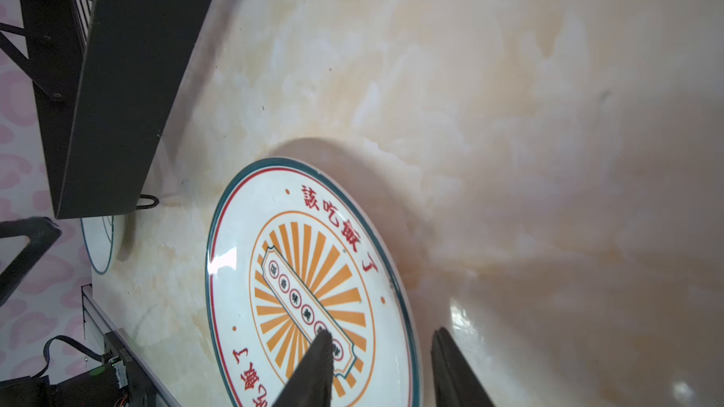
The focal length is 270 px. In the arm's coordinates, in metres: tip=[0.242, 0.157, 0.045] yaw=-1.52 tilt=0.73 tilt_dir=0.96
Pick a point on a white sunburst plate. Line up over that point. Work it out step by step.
White sunburst plate: pixel (303, 275)
Going straight down, the gripper lands at: (404, 321)
Offset right in the image ≈ -0.076 m
Offset up in the image ≈ 0.001 m
Image right, in the arm's axes = (cos(yaw), sin(yaw)) = (cos(-1.52), sin(-1.52)) = (0.051, -0.999)
Image up, in the arm's axes = (-sin(yaw), cos(yaw)) = (0.999, 0.051)
Move = offset right × image right + offset up × image up = -0.076 × (0.051, -0.999) + 0.001 × (0.999, 0.051) = (-0.003, 0.076) m
Goal = tip + move = (0.242, 0.157) + (-0.003, 0.076) = (0.239, 0.233) m
Distance to move = √((-0.003)² + 0.076²) = 0.076 m
Lined up before moving (within 0.02 m)? 0.076 ≥ 0.02, so no
